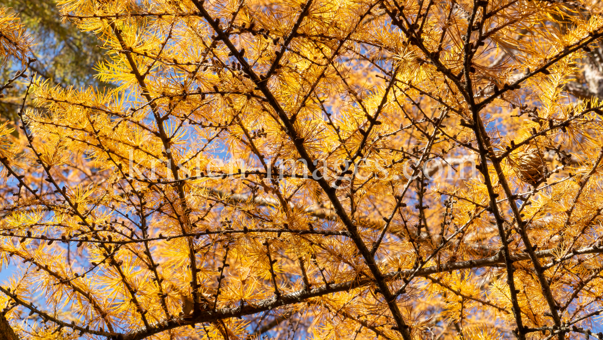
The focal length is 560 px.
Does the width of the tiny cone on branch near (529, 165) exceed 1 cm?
yep
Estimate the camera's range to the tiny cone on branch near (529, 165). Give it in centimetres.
46.8 cm
